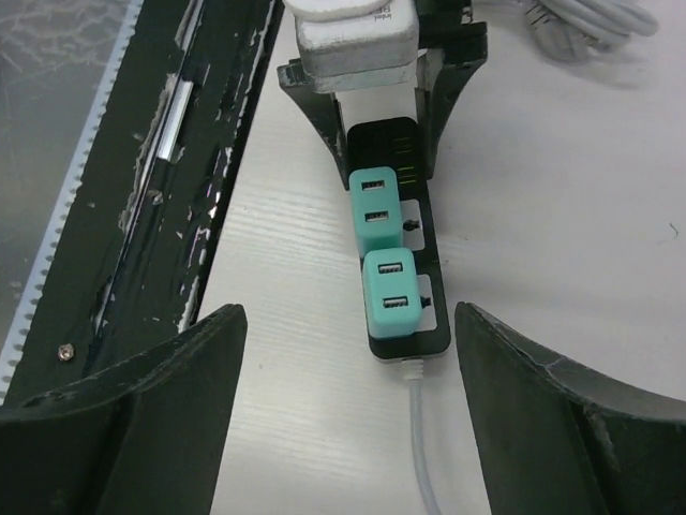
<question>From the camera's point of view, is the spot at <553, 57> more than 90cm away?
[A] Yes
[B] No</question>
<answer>[B]</answer>
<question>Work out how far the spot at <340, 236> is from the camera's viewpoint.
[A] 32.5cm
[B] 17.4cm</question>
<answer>[A]</answer>
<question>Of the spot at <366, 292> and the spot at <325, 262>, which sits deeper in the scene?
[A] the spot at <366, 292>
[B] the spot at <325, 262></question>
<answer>[B]</answer>
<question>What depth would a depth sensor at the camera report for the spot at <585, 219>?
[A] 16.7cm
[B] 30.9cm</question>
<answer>[B]</answer>
